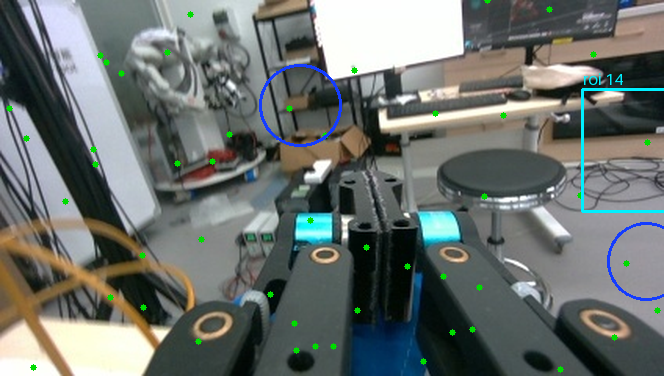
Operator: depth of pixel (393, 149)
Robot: The camera is 282 centimetres from pixel (393, 149).
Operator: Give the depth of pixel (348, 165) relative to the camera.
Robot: Approximately 183 centimetres.
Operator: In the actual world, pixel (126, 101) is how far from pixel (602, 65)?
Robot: I'd say 323 centimetres.
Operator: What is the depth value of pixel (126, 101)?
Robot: Depth: 264 centimetres.
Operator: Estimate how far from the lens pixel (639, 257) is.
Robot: I'd estimate 131 centimetres.
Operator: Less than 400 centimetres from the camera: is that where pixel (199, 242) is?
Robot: yep
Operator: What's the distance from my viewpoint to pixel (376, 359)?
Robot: 9 centimetres or so.
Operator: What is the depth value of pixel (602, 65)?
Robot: It's roughly 194 centimetres from the lens.
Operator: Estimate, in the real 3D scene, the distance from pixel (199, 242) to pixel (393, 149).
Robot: The distance is about 165 centimetres.
